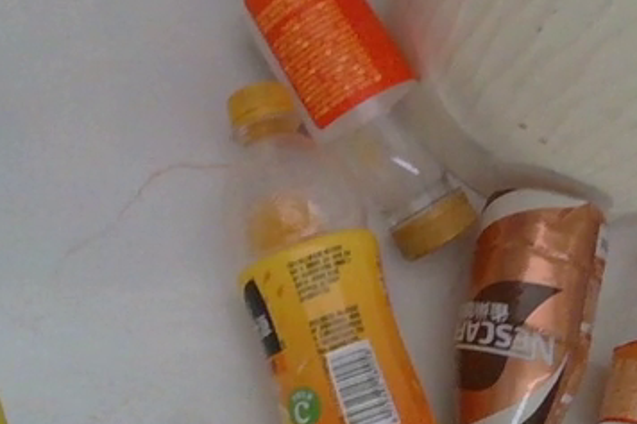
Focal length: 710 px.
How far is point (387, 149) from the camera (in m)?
0.33
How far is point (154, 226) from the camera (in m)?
0.33
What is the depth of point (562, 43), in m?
0.25
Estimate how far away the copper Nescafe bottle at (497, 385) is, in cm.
29.1
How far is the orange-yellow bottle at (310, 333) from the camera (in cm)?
28.2
